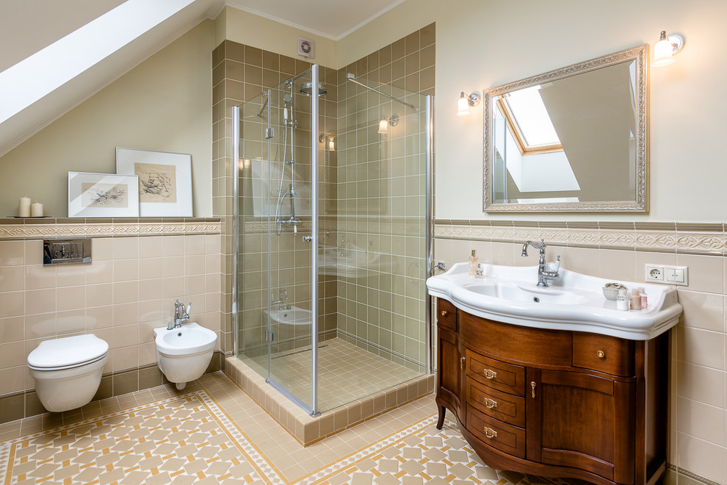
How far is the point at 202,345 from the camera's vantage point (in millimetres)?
2510

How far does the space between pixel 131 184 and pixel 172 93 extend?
768mm

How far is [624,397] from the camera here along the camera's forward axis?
1.46 metres

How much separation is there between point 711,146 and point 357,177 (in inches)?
67.0

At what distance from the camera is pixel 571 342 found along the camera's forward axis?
157 centimetres

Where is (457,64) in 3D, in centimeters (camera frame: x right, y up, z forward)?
(62, 117, 254)

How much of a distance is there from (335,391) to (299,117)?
166cm

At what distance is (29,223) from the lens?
235cm

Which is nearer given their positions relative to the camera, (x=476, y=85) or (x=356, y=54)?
(x=476, y=85)

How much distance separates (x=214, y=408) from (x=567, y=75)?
285cm

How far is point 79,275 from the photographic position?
254 cm

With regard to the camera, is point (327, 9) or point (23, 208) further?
point (327, 9)

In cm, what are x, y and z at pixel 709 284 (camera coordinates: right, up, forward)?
(143, -17, 161)

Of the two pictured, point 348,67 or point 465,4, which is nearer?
point 465,4

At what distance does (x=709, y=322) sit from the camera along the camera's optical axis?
161cm

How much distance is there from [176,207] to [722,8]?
3.24m

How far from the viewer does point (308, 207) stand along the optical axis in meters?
2.28

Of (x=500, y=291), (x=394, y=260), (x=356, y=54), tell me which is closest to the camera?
(x=500, y=291)

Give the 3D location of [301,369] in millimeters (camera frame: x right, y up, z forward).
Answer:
(-380, -781, 2383)

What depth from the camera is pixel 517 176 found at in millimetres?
2219

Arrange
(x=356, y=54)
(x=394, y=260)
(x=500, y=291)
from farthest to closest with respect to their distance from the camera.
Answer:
(x=356, y=54) → (x=394, y=260) → (x=500, y=291)

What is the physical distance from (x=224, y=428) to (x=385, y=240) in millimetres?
1510

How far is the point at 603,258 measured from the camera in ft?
6.22
